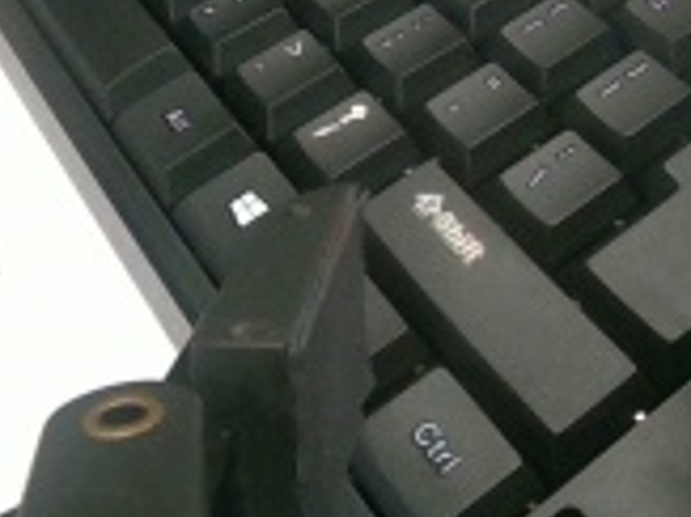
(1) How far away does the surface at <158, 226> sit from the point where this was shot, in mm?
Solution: 149 mm
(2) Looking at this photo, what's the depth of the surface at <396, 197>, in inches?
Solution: 5.3 in
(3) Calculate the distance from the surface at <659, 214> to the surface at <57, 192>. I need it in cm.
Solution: 11.0 cm
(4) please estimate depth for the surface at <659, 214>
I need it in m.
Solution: 0.124 m
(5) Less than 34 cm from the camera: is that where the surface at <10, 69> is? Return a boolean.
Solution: true
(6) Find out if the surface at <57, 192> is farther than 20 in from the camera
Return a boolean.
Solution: false
